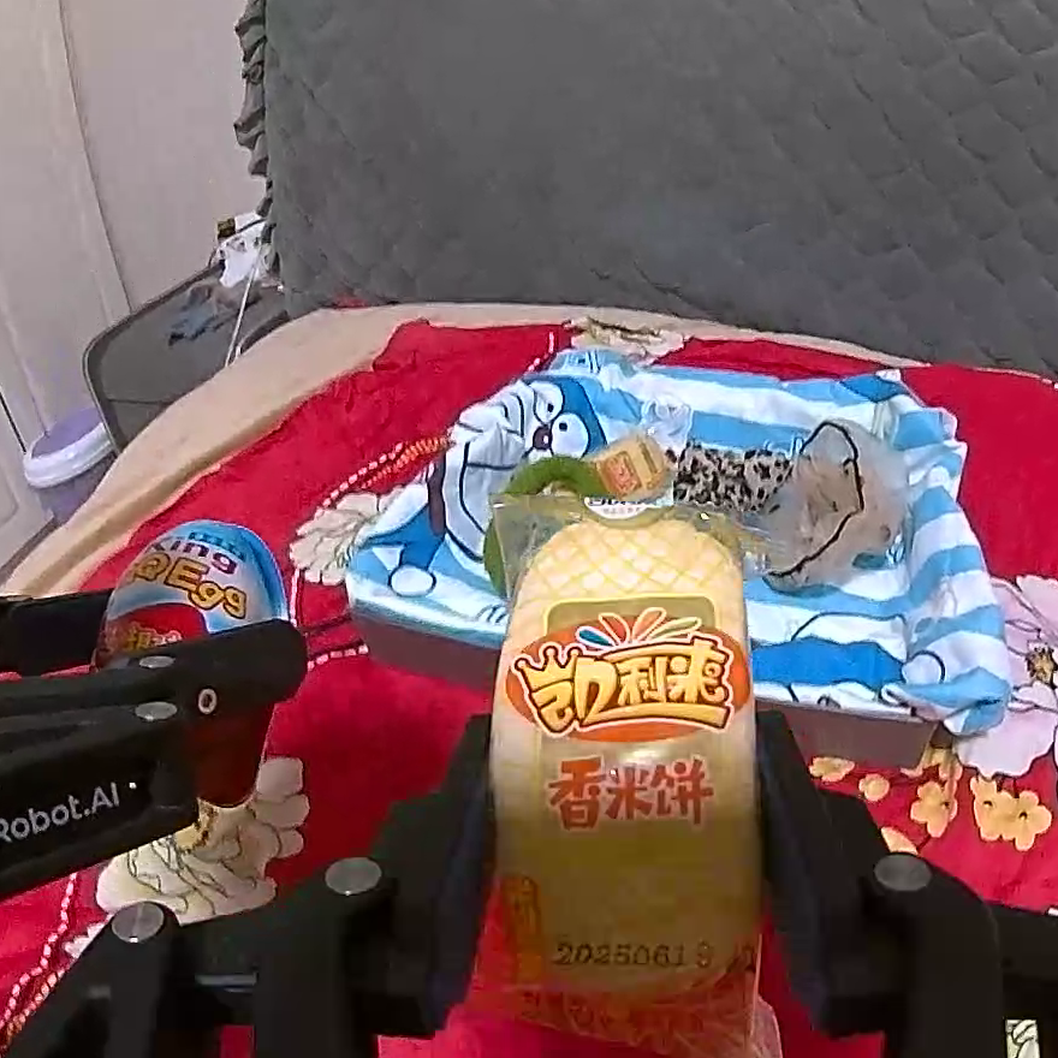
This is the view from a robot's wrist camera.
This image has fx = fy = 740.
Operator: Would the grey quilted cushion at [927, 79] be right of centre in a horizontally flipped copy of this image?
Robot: No
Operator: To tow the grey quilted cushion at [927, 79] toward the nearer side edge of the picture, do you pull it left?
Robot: No
